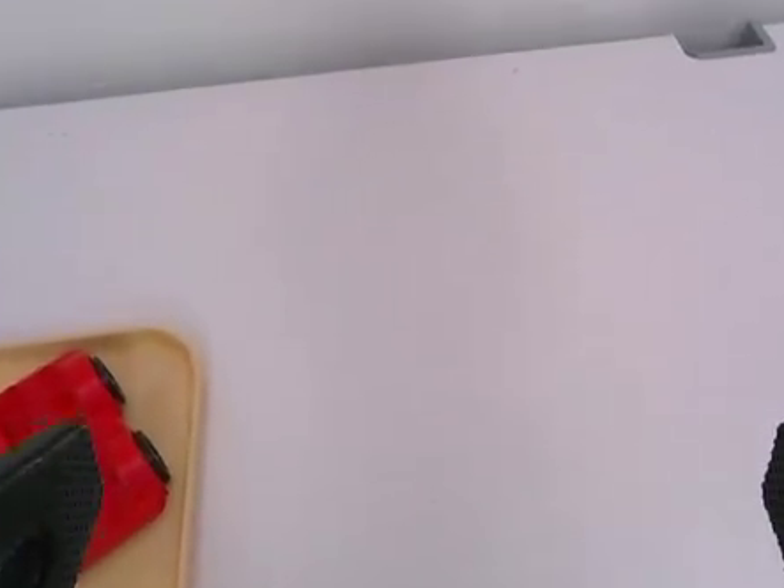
* **the red car horizontal side vs hand:** left
* **Own-frame vertical fingertip shift toward the tan tray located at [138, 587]:** down
* **L/R offset from the jaws to the tan tray:** 12.2 cm left
